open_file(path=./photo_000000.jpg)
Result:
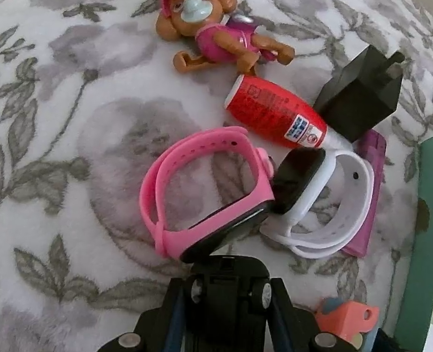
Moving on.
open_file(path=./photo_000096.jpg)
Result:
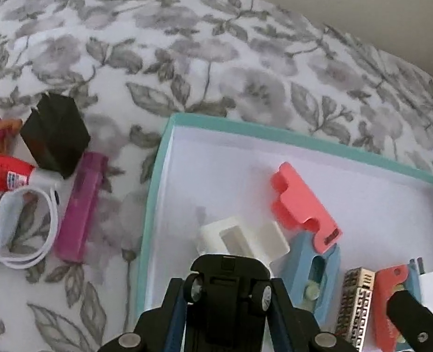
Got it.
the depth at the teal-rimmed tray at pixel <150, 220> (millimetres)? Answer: Somewhere near 171 mm.
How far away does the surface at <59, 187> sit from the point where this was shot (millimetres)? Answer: The depth is 189 mm.
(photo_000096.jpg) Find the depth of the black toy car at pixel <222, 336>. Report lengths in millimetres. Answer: The depth is 98 mm.
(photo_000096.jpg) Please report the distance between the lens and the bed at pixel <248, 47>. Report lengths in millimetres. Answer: Its depth is about 296 mm.
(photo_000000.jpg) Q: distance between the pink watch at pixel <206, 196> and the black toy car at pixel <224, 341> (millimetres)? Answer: Just about 67 mm.
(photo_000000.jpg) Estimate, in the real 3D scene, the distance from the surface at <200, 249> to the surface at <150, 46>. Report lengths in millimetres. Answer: approx 121 mm
